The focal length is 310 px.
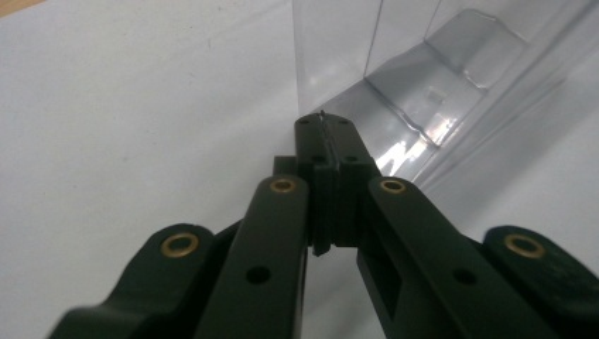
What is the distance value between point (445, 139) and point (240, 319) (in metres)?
0.116

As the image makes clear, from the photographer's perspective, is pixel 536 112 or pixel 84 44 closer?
pixel 536 112

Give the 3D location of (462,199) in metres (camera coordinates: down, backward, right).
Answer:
(0.012, -0.124, 0.066)

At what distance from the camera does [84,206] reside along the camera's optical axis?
0.126 metres

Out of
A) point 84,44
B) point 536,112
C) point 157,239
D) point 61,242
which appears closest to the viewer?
point 157,239

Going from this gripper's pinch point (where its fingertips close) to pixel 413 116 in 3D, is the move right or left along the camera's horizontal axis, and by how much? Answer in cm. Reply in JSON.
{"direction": "right", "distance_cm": 4.6}

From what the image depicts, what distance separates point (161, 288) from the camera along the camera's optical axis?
53 millimetres

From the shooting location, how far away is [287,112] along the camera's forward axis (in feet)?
0.472

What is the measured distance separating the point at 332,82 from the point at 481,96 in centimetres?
7.0

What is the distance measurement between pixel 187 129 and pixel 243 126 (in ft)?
0.086

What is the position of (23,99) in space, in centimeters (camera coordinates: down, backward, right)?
(-3.5, -14.9, -13.6)

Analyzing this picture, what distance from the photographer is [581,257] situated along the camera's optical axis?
0.375ft

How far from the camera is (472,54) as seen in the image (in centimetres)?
15.9

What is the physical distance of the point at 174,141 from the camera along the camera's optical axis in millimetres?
138

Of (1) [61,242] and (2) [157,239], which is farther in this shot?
(1) [61,242]

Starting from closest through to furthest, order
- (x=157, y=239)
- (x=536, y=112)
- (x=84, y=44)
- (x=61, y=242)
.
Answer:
(x=157, y=239) < (x=61, y=242) < (x=536, y=112) < (x=84, y=44)

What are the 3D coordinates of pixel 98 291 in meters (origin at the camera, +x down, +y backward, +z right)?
(0.045, -0.112, -0.074)

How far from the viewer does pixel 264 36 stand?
16.4cm

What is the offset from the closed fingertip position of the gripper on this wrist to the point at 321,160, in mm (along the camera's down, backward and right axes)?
(2, 18, 2)

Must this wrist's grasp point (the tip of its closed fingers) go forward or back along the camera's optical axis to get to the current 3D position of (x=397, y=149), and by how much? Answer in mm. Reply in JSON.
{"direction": "forward", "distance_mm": 22}

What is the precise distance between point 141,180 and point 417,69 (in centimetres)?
14.0

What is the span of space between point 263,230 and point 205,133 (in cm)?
8.8

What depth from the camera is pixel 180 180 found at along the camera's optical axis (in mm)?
131

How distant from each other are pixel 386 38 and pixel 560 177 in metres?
0.103

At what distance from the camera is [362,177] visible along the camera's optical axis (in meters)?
0.088

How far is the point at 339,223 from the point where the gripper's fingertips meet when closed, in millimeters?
28

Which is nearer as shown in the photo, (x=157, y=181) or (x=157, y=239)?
(x=157, y=239)
